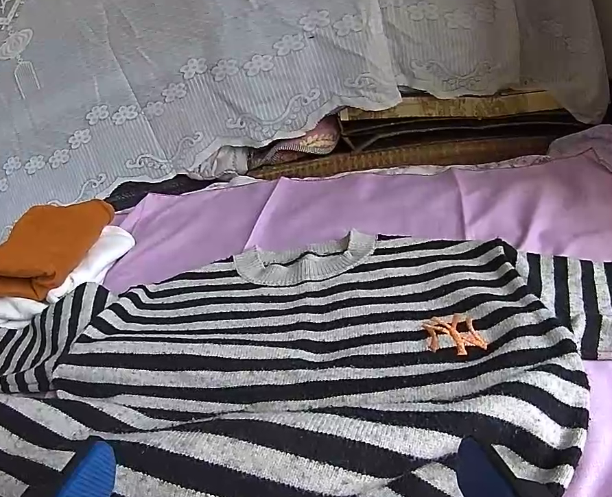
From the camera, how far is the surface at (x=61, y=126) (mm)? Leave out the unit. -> 745
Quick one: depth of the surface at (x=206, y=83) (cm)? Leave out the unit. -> 71.5
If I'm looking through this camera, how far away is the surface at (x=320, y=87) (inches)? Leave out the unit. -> 27.0
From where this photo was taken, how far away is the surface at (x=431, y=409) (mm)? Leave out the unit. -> 189
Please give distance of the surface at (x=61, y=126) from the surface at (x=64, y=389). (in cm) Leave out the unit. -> 65.1
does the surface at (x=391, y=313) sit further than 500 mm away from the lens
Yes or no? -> no
